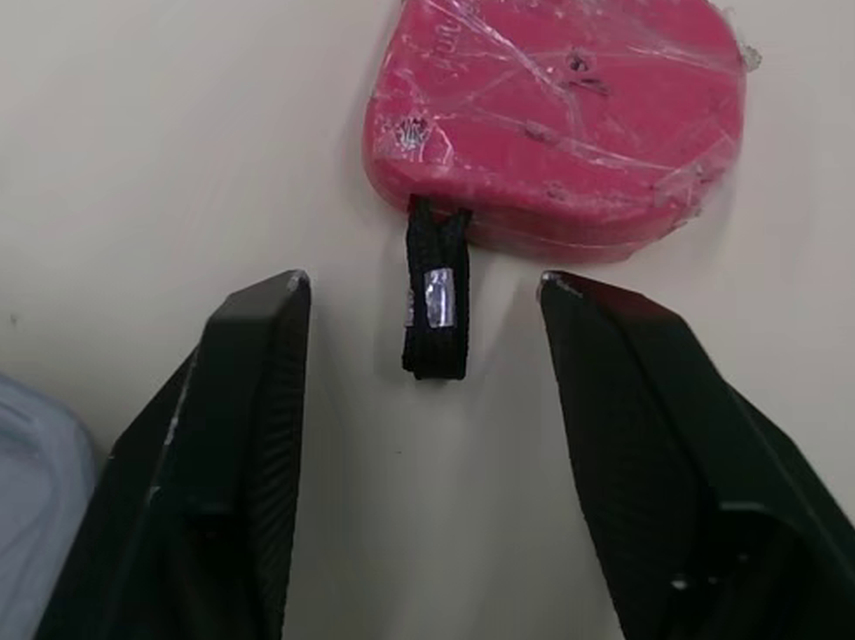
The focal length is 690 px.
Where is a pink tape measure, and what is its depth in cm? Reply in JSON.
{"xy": [559, 79], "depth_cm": 10.6}
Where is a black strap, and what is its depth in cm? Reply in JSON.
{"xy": [433, 288], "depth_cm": 9.8}
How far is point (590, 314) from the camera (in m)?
0.093
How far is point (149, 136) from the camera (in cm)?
11.5
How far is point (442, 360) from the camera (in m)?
0.097
